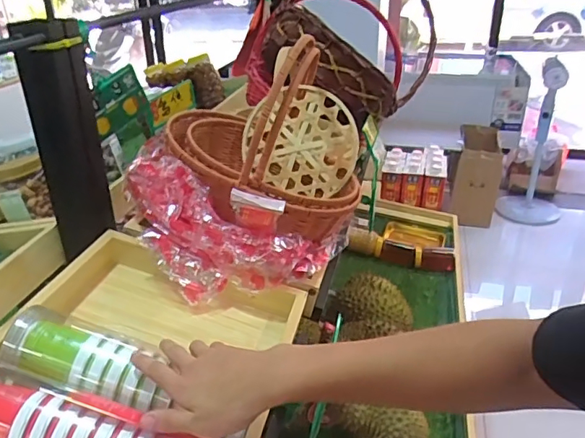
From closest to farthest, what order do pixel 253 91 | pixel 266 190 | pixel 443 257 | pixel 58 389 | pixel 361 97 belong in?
pixel 58 389, pixel 266 190, pixel 361 97, pixel 253 91, pixel 443 257

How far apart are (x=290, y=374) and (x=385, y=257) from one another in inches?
47.47

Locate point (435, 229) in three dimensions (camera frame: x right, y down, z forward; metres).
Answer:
(0.495, 0.037, 1.825)

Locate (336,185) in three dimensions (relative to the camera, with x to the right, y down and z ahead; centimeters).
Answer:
(7.8, -5.9, 93.1)

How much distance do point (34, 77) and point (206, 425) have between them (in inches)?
20.06

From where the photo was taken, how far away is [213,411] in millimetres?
461

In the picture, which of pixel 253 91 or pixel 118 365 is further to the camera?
pixel 253 91

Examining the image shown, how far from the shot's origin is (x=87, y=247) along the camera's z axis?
79.0 centimetres

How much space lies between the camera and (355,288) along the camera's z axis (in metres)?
1.277

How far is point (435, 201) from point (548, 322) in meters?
1.555

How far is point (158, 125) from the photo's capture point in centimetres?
95.7

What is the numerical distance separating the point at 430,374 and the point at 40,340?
416mm

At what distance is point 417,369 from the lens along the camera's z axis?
1.519 feet

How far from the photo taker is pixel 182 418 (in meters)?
0.472

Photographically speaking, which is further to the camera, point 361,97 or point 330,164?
point 361,97

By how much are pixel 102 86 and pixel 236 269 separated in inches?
13.81

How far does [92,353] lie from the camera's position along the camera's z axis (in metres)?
0.570

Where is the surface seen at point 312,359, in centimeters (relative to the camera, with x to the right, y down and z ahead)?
(1.8, 12.7, 47.1)

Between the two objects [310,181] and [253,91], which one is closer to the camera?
[310,181]

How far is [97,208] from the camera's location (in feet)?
2.559

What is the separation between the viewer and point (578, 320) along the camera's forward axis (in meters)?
0.413

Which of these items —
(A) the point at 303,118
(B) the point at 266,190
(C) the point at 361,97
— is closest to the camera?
(B) the point at 266,190

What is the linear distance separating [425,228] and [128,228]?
1.246 metres
